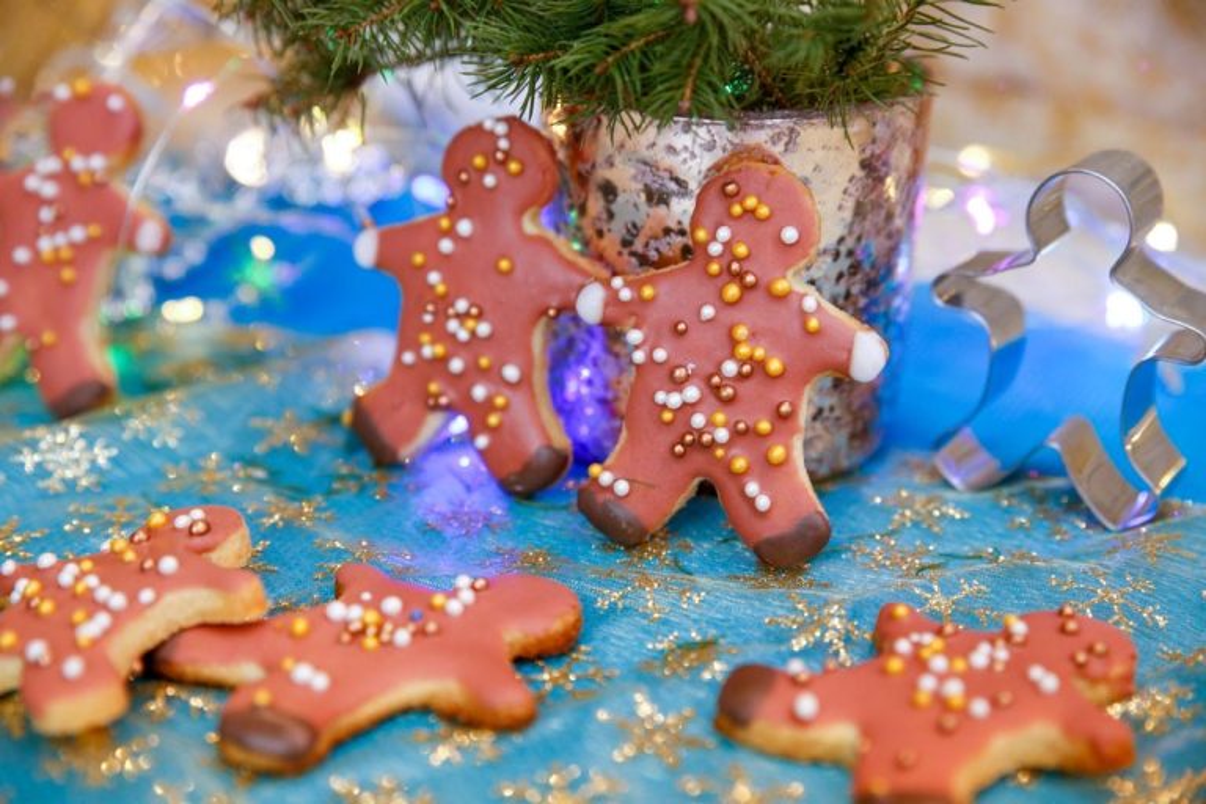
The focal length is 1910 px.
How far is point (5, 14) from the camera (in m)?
0.596
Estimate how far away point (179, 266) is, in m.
0.610
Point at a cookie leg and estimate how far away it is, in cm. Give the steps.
Pixel: (632, 497)
Edge pixels: (578, 507), (694, 486)
Size in the image = √((694 − 578)² + (507 − 486)²) = 118 px
Physical size ≈ 2.8 cm
Distance = focal length × physical size / size in the image = 1910 × 2.8 / 118 = 45.3 cm
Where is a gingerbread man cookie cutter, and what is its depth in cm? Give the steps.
Pixel: (1140, 380)
Edge pixels: (1087, 157), (1090, 509)
Size in the image = √((1090 − 1087)² + (509 − 157)²) = 352 px
Physical size ≈ 8.7 cm
Distance = focal length × physical size / size in the image = 1910 × 8.7 / 352 = 47.2 cm
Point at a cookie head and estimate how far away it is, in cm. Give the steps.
Pixel: (754, 225)
Edge pixels: (701, 259), (807, 189)
Size in the image = √((807 − 701)² + (259 − 189)²) = 127 px
Physical size ≈ 3.0 cm
Distance = focal length × physical size / size in the image = 1910 × 3.0 / 127 = 45.1 cm
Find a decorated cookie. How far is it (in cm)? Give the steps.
Pixel: (376, 663)
Edge pixels: (162, 672), (580, 622)
Size in the image = √((580 − 162)² + (672 − 622)²) = 421 px
Physical size ≈ 8.8 cm
Distance = focal length × physical size / size in the image = 1910 × 8.8 / 421 = 39.9 cm
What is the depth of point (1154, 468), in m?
0.468
